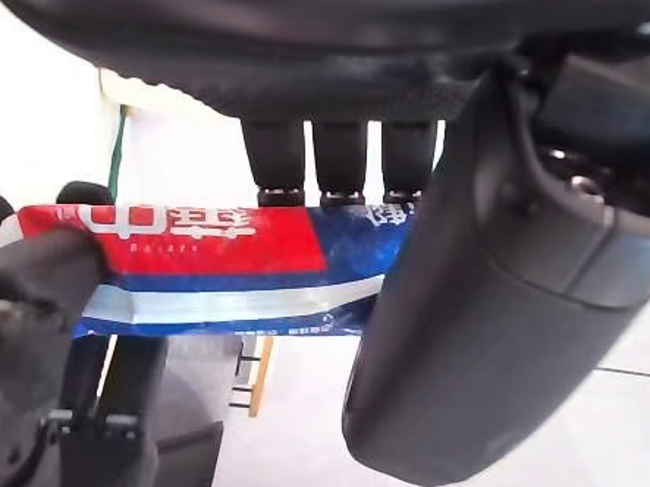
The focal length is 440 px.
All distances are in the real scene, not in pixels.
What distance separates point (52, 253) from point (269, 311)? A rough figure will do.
The real-world distance between point (52, 253) and point (269, 311) is approximately 2 inches.
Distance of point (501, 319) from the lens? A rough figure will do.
The distance between the camera and point (501, 319) comes out to 2 inches.
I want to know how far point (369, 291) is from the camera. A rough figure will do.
The camera sees point (369, 291) at a depth of 4 inches.
